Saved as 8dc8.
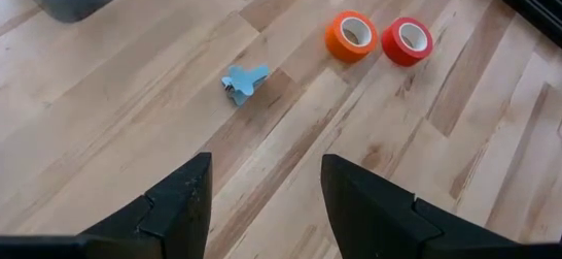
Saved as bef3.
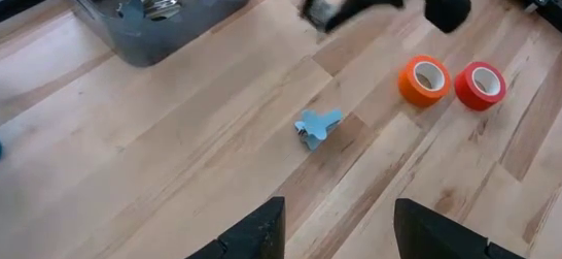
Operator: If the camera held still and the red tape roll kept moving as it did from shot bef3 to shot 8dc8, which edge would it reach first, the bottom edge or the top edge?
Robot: The top edge.
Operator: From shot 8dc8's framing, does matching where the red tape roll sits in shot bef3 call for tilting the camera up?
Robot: Yes.
